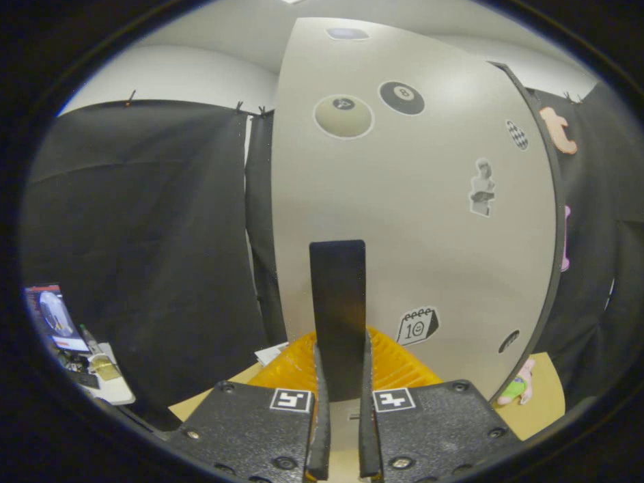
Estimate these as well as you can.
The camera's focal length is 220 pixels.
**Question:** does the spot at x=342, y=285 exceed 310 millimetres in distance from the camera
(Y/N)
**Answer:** N

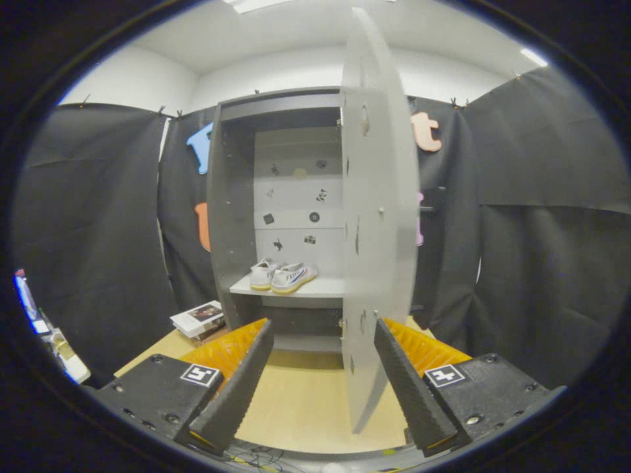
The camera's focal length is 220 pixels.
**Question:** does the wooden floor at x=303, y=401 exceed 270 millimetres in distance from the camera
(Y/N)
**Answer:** Y

